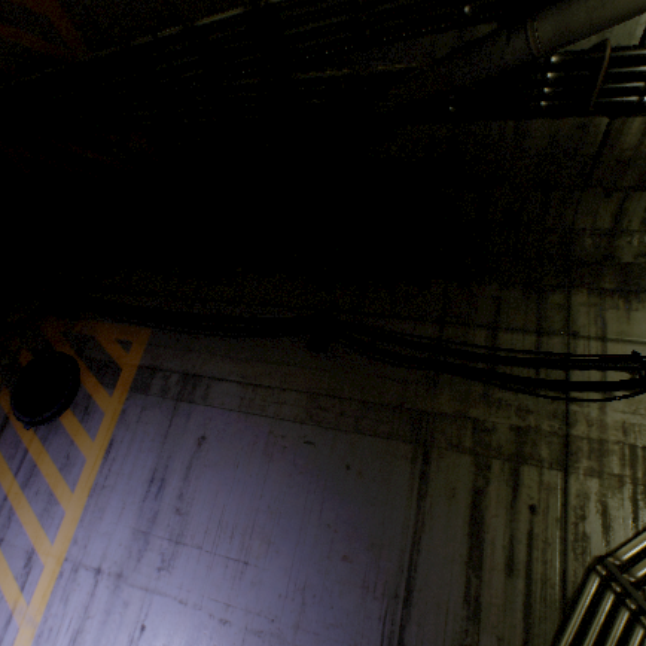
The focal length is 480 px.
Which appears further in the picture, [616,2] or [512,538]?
[512,538]

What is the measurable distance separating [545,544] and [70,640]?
3.80 m

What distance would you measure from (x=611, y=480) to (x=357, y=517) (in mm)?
1830

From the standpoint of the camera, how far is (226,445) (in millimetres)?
4238

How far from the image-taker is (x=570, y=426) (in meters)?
3.81

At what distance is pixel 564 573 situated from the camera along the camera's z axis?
134 inches

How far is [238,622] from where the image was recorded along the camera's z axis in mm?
3581

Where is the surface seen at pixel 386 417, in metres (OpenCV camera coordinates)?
(0.51, 0.81, 4.09)

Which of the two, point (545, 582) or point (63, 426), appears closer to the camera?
point (545, 582)

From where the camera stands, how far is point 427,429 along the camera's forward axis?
399 centimetres

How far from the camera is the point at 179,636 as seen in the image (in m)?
3.61

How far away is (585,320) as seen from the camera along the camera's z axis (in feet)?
13.7

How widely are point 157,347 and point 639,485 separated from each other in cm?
426

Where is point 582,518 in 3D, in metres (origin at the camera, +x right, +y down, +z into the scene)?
(1.80, 1.38, 3.52)

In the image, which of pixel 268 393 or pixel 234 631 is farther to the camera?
pixel 268 393

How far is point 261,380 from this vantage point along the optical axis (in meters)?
4.47

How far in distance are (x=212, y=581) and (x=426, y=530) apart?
1.75 meters

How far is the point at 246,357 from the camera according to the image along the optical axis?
15.1ft

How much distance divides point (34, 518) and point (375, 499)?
321cm

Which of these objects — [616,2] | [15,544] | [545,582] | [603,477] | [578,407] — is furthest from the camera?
[15,544]

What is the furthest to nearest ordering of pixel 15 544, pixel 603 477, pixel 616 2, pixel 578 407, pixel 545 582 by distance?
1. pixel 15 544
2. pixel 578 407
3. pixel 603 477
4. pixel 545 582
5. pixel 616 2

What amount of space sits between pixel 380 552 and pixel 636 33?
3.79 meters

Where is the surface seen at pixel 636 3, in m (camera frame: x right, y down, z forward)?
(1.60, -1.65, 2.65)
